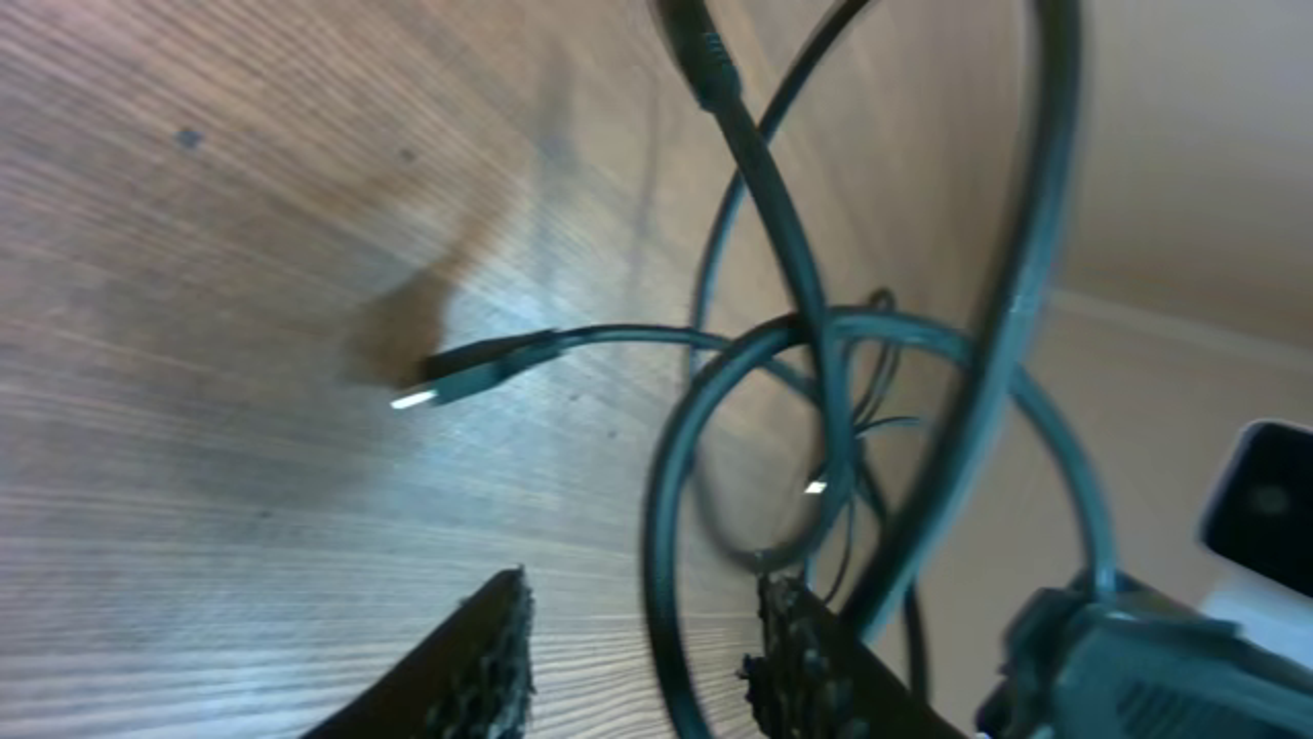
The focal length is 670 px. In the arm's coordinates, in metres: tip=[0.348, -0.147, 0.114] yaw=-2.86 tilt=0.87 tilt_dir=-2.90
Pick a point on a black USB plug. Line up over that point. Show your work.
Black USB plug: pixel (472, 368)
Going straight down, the gripper lands at: (267, 345)
Gap right in the picture: about 0.059 m
Gap up in the picture: about -0.031 m
Picture right, in the arm's axes = (cos(yaw), sin(yaw)) = (cos(-2.86), sin(-2.86)) = (-0.961, -0.278)
Picture up, in the arm's axes = (-sin(yaw), cos(yaw)) = (0.278, -0.961)
Move = gap right * picture right + gap up * picture up = 0.059 * (-0.961, -0.278) + (-0.031) * (0.278, -0.961) = (-0.065, 0.013) m
New position = tip + move = (0.348, -0.147) + (-0.065, 0.013) = (0.283, -0.134) m
Length of the move = sqrt((-0.065)^2 + 0.013^2) = 0.066 m
Lined up already (within 0.02 m)? 0.066 >= 0.02, so no
